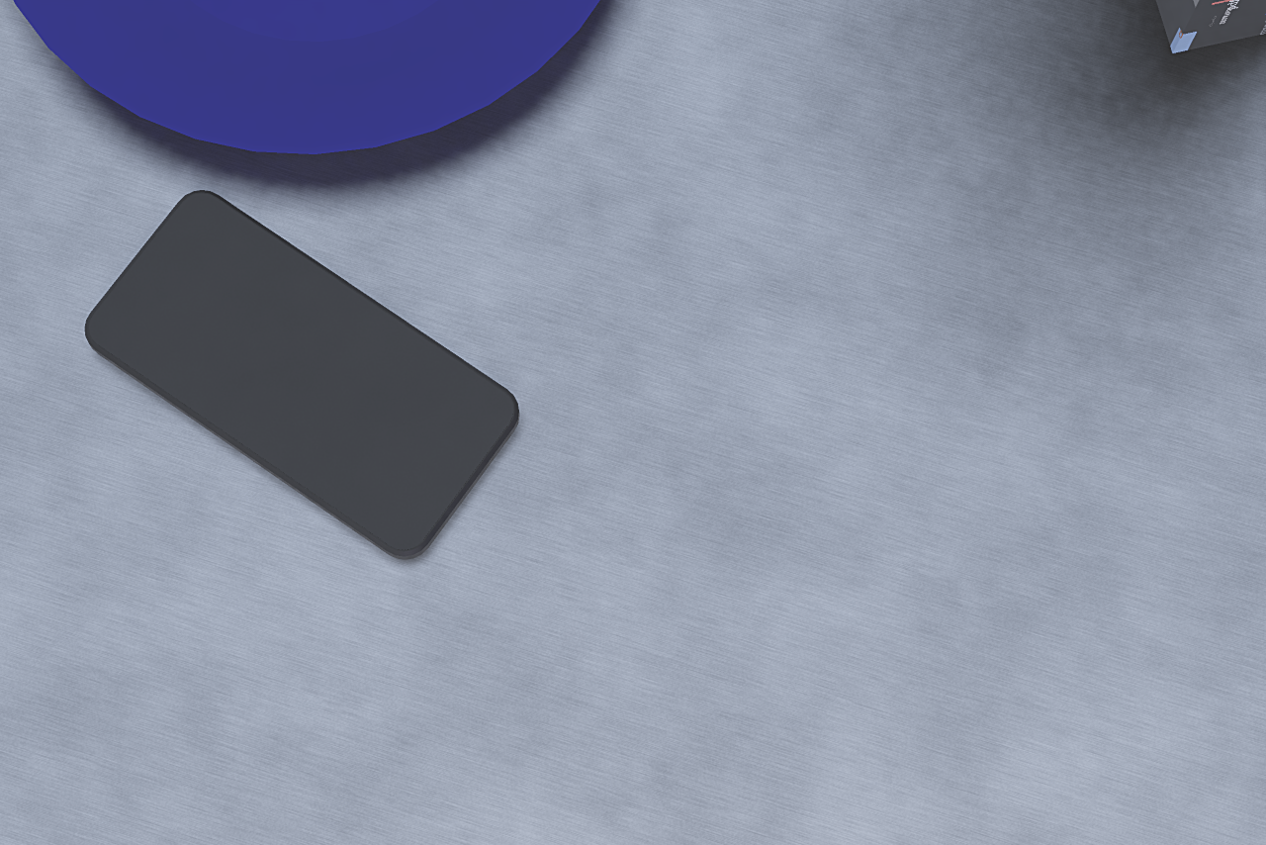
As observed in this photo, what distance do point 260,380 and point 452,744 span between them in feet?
0.495

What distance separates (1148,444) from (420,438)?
26.6 cm

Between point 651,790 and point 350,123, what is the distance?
26.9 centimetres

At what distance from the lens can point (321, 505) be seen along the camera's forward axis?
36.86 inches

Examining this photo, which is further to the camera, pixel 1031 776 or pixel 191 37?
pixel 191 37

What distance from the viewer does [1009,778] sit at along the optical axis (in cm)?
91.7

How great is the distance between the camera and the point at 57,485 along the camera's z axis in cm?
94.5

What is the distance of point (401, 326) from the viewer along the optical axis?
3.130 feet

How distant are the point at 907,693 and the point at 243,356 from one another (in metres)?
0.270

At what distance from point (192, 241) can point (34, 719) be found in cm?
18.4

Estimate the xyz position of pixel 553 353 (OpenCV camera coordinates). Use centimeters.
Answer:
(-2.9, -2.5, 96.0)

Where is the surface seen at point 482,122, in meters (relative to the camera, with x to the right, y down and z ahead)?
(-0.057, -0.114, 0.985)

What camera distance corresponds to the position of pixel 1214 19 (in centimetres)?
97.0

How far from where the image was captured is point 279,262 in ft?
3.151

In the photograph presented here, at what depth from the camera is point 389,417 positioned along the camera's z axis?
0.944 m

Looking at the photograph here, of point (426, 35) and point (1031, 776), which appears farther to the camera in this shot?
point (426, 35)

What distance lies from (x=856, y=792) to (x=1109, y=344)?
192mm

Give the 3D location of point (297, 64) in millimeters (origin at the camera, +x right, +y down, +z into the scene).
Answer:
(-127, -135, 983)

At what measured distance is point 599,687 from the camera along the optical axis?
36.44 inches

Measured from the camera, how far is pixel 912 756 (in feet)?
3.016
